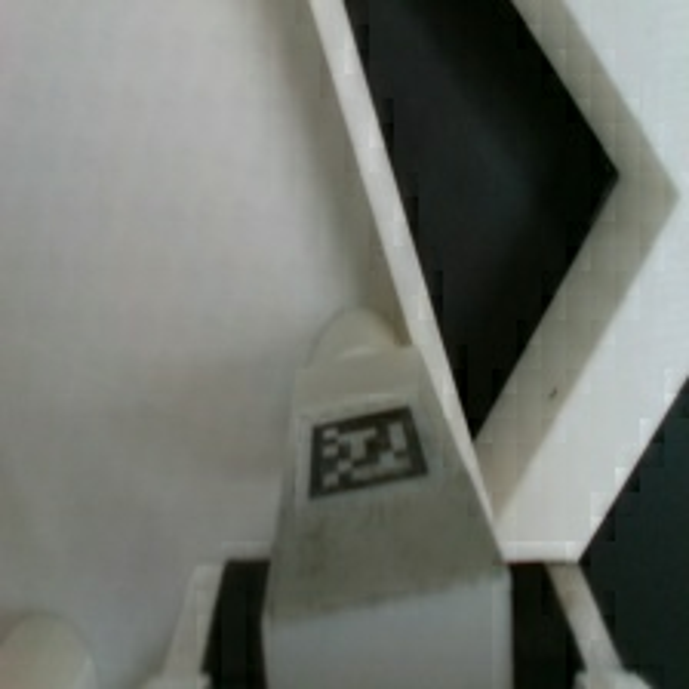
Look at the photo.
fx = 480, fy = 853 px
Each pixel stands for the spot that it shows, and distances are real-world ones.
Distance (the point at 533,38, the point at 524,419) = 6 cm
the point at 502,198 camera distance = 13 cm
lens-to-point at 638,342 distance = 11 cm
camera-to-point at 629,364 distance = 12 cm
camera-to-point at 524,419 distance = 13 cm
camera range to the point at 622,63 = 11 cm
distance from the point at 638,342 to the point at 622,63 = 4 cm
